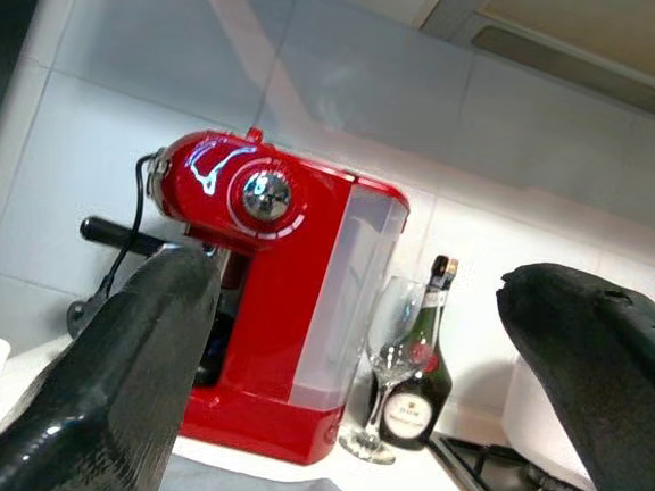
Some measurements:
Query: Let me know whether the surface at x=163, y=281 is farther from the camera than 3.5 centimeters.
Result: Yep.
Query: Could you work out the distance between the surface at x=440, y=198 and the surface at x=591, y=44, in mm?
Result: 278
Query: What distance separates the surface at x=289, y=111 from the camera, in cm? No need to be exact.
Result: 65
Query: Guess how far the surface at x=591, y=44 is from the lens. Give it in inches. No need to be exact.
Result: 23
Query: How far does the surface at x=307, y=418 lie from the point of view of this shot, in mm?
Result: 432
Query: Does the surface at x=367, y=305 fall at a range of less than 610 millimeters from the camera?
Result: Yep.
